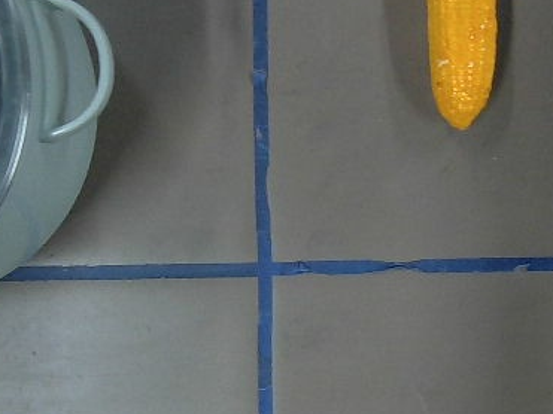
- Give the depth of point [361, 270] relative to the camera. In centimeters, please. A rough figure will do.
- Estimated at 47 cm.
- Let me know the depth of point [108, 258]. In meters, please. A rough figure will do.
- Point [108, 258] sits about 0.47 m away.
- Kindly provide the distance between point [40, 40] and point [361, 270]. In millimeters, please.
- They're about 247 mm apart.
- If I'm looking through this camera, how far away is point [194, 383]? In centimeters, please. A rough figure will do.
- Approximately 48 cm.
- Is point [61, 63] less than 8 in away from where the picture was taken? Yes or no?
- No
